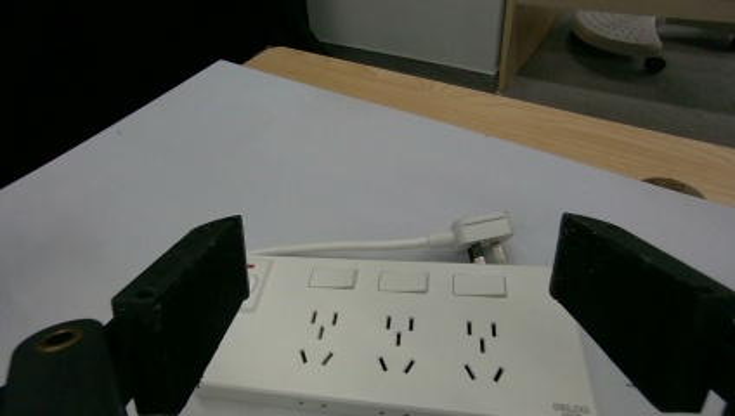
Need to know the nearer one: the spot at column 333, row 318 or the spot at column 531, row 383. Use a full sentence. Between the spot at column 333, row 318 and the spot at column 531, row 383, the one that comes first in depth is the spot at column 531, row 383.
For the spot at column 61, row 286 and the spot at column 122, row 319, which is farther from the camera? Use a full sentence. When the spot at column 61, row 286 and the spot at column 122, row 319 are compared by camera distance, the farther is the spot at column 61, row 286.
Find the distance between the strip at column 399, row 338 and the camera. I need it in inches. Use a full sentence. Measured from the camera, the strip at column 399, row 338 is 8.1 inches away.
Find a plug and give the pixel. column 481, row 233
